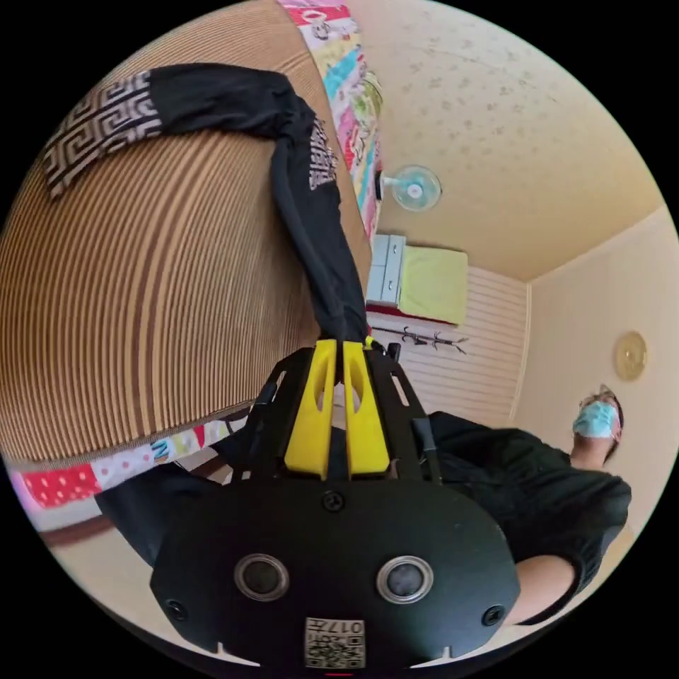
Please compare point <450, 223> and point <419, 361> and say which is nearer to the camera.
point <450, 223>
Need depth of point <392, 272> from the camera.
around 234 cm
In this photo, does point <435, 378> lie less than 570 cm from the point the shot was taken from? Yes or no?
yes
